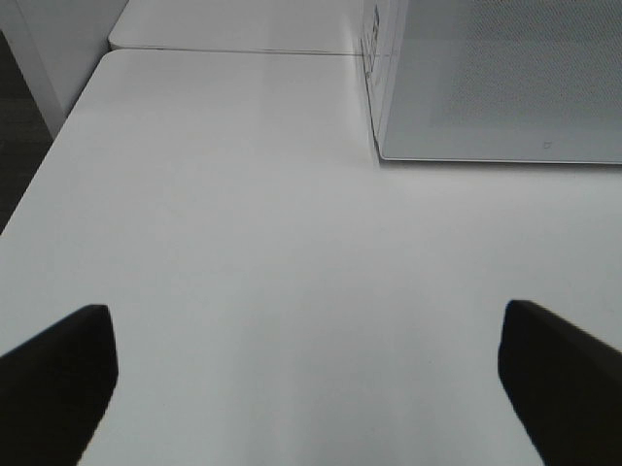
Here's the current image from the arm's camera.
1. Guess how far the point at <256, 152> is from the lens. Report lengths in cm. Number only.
57.3
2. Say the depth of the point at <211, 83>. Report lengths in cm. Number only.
67.5
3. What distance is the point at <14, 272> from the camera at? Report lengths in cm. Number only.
44.8
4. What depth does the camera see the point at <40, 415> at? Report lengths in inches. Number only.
3.5
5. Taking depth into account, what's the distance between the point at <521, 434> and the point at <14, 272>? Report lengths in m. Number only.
0.451
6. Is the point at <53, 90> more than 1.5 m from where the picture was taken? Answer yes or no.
No.
